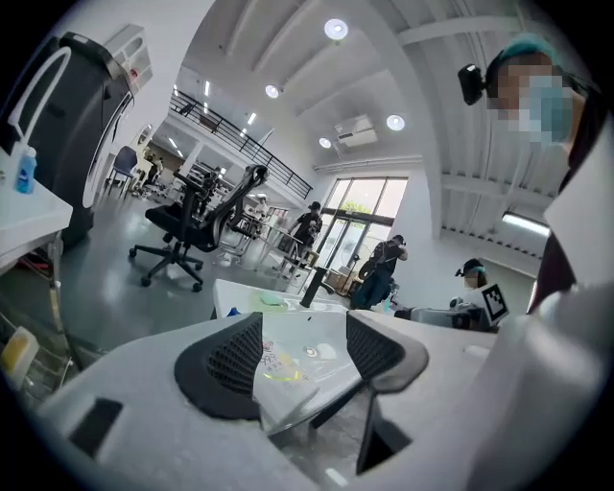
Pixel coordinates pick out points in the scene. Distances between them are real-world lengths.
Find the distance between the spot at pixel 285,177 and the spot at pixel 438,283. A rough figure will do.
about 6.9 meters

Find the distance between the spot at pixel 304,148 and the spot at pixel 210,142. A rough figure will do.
about 4.3 meters

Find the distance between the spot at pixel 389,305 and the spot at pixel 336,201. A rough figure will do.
about 5.7 meters

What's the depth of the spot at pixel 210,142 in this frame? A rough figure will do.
about 4.1 meters

